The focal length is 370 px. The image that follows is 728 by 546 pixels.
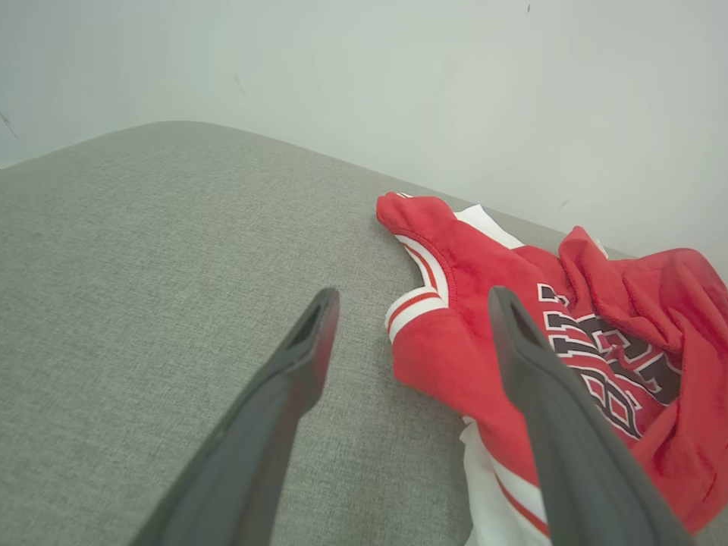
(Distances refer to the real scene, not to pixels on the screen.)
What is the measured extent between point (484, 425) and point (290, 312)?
140mm

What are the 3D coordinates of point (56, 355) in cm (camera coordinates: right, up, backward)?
(-15.1, -4.1, -19.0)

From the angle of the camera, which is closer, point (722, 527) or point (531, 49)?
point (722, 527)

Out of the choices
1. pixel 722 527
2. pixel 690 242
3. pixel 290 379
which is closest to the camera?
pixel 290 379

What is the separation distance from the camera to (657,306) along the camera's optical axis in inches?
9.19

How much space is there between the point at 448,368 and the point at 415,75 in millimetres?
542

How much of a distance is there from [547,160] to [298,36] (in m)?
0.44

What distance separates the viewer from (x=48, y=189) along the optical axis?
300 millimetres

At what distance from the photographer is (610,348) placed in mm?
224

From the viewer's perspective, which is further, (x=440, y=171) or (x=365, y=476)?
(x=440, y=171)

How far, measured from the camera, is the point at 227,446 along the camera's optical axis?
0.06 meters

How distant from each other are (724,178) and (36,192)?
899mm

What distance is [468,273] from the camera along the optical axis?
0.24m

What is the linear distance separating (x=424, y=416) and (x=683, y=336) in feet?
0.59

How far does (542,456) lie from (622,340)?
0.22m

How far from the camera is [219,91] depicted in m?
0.63

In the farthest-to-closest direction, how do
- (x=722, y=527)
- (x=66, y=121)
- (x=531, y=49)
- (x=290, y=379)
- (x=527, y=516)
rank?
(x=66, y=121), (x=531, y=49), (x=722, y=527), (x=527, y=516), (x=290, y=379)

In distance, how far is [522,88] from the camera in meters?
0.55

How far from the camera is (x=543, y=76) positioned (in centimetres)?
53.1

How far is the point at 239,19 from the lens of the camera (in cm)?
57.7

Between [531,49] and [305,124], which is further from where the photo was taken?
[305,124]

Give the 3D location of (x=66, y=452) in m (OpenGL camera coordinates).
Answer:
(-0.126, -0.076, -0.160)

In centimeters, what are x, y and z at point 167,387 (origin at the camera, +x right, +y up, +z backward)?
(-9.6, -5.7, -18.7)
